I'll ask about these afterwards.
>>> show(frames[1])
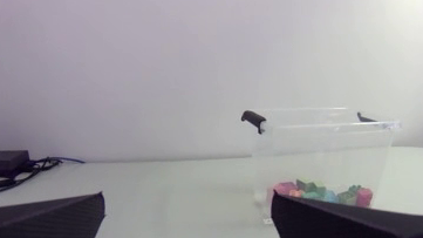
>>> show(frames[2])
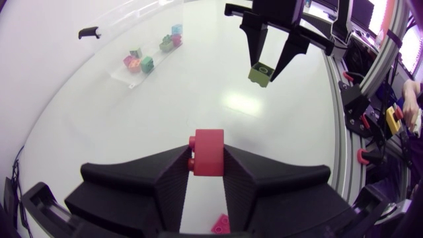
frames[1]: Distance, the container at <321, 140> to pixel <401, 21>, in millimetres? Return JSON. {"answer_mm": 835}
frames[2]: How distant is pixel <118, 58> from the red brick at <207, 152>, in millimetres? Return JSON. {"answer_mm": 301}
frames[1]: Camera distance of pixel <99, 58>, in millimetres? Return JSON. {"answer_mm": 723}
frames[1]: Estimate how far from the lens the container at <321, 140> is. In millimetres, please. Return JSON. {"answer_mm": 385}
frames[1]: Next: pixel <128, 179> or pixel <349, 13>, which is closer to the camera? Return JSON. {"answer": "pixel <128, 179>"}
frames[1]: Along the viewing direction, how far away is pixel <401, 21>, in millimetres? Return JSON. {"answer_mm": 804}
